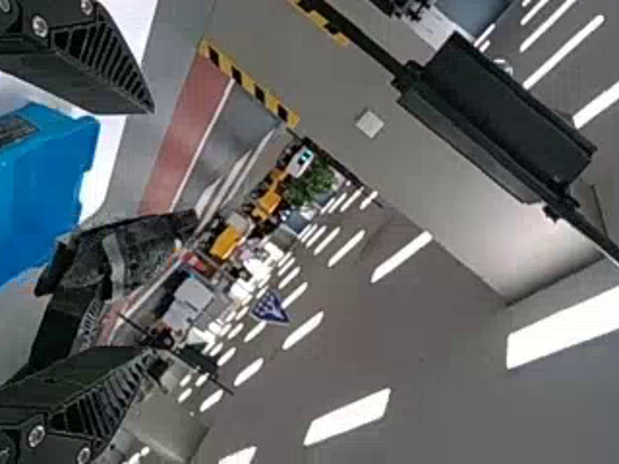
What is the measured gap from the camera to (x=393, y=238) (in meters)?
6.233

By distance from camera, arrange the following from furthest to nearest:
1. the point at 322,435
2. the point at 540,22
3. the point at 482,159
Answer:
the point at 540,22
the point at 322,435
the point at 482,159

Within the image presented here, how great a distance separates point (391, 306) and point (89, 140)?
4.318 m

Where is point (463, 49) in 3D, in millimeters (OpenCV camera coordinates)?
(562, -669, 1525)

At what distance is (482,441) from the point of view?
7.321ft

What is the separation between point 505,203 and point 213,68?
2361 millimetres

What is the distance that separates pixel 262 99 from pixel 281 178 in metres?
7.493

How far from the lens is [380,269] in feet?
18.843

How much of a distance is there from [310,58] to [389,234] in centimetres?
440.9

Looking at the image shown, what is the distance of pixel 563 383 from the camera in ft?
6.699

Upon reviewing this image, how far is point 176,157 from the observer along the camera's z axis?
3.907 m

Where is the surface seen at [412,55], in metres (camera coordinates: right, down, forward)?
(0.624, -1.070, 2.520)

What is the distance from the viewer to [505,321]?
2.776 m

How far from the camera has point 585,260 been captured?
8.139 feet

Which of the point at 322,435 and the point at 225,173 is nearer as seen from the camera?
the point at 322,435

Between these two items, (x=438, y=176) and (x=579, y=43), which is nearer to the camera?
(x=438, y=176)

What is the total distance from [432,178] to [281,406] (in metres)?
3.877

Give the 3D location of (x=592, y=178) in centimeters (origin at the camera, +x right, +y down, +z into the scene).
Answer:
(206.5, -38.8, 305.0)

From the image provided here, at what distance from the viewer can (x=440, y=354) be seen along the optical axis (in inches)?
124.72

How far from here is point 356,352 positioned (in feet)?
14.867

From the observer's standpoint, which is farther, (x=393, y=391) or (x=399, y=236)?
(x=399, y=236)

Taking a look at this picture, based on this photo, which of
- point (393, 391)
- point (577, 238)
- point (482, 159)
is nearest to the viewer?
point (482, 159)

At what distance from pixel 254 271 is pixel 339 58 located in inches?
339.01
